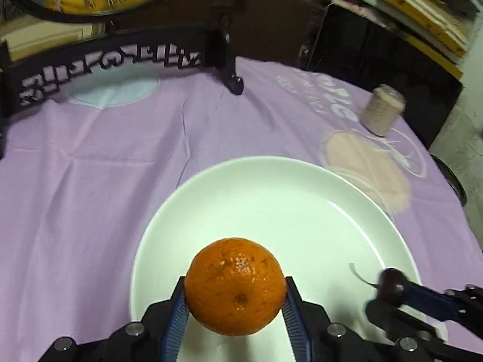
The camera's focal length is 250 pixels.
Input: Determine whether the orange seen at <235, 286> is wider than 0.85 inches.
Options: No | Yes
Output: Yes
